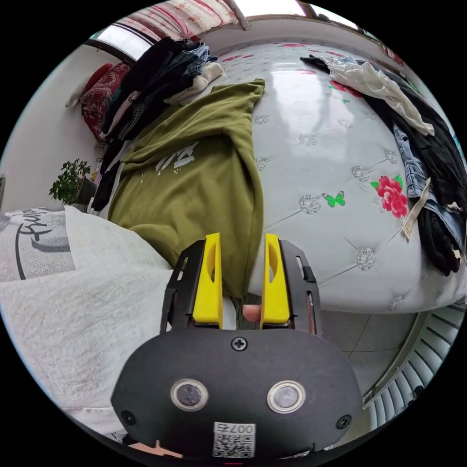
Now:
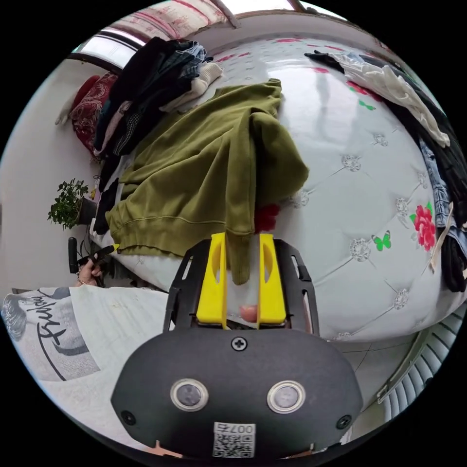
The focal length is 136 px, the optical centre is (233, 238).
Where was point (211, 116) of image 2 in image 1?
[202, 109]
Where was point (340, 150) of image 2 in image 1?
[300, 131]
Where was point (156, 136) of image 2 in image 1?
[158, 123]
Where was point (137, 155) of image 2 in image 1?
[139, 139]
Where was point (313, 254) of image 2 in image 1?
[264, 206]
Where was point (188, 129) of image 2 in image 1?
[183, 119]
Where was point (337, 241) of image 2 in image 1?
[287, 196]
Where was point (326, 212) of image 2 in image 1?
[278, 175]
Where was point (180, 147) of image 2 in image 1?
[175, 132]
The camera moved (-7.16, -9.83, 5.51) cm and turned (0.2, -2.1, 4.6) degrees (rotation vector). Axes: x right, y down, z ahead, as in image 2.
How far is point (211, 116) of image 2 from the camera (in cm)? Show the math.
Same point in image 1: (202, 109)
Lens distortion: too large to triangulate
Depth by eye ≈ 28.4 cm
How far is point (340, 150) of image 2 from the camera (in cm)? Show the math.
Same point in image 1: (300, 131)
Lens distortion: too large to triangulate
Depth by eye ≈ 20.3 cm
